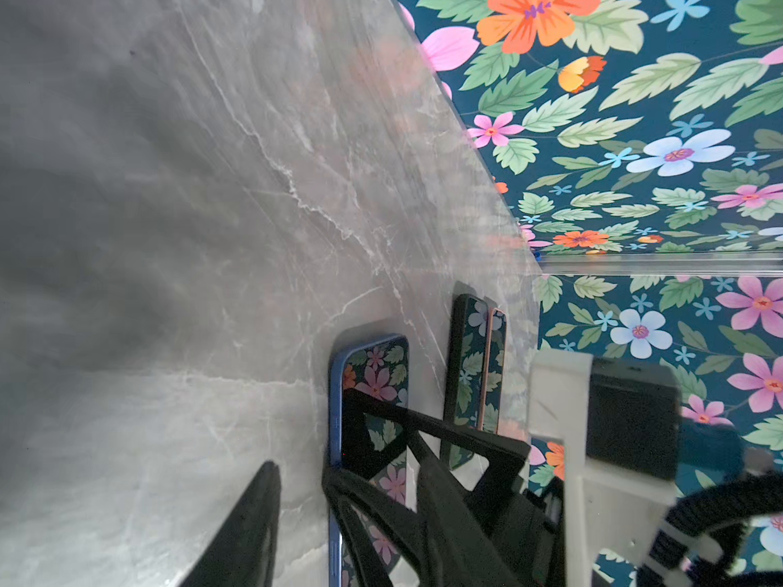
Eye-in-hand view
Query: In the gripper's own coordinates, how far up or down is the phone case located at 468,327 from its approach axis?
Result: Down: 91 millimeters.
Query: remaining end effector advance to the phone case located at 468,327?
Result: About 207 millimeters.
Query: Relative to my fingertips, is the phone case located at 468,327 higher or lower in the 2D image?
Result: Higher.
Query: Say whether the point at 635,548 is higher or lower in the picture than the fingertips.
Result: Lower.
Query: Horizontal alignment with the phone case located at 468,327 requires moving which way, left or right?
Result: Right.
